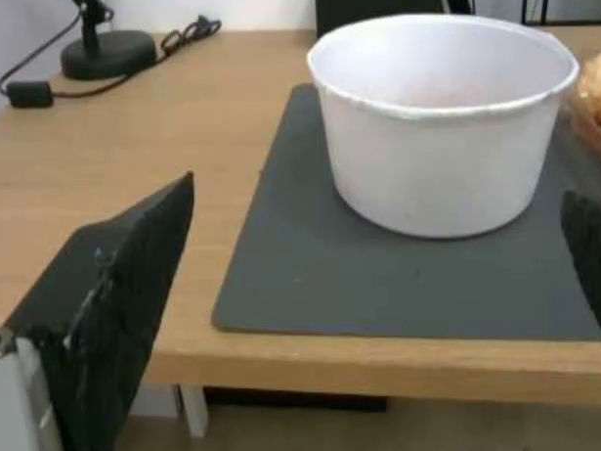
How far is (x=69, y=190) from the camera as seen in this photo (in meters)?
0.49

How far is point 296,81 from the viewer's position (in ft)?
2.21

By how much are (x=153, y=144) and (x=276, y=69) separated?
23.6cm

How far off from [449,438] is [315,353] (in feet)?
3.21

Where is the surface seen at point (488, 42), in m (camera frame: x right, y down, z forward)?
(0.194, -0.141, 0.469)

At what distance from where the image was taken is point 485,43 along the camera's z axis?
471 millimetres

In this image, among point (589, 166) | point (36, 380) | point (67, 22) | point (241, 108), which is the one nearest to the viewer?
point (36, 380)

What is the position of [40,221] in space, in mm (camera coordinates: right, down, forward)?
(-239, -3, 457)

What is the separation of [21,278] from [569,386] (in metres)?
0.41

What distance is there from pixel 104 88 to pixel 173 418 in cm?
80.2

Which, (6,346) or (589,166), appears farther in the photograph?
(589,166)

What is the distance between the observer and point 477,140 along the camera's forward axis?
1.062 ft

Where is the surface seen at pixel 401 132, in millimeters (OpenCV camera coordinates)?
(72, -50, 331)

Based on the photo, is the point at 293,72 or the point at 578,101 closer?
the point at 578,101

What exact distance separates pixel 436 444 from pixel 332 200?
0.89 meters

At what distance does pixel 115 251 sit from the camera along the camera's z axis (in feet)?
0.31

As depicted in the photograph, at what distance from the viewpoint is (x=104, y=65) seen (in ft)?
2.40

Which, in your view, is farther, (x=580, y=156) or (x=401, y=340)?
(x=580, y=156)

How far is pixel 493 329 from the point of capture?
307mm

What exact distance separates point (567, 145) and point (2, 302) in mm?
522

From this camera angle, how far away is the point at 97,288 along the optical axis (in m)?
0.09

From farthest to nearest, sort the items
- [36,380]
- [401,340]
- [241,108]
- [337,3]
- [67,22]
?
[67,22], [337,3], [241,108], [401,340], [36,380]

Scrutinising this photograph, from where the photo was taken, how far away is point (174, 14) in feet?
2.98
